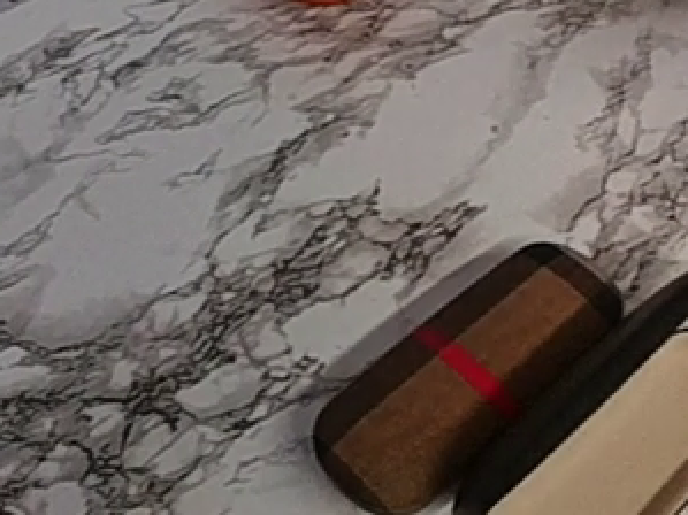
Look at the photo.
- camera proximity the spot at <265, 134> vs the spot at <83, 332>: the spot at <83, 332>
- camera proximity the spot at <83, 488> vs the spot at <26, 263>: the spot at <83, 488>
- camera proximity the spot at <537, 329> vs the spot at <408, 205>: the spot at <537, 329>
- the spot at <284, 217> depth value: 40.3cm
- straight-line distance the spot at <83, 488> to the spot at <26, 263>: 12.8cm
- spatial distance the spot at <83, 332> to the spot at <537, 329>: 21.5cm
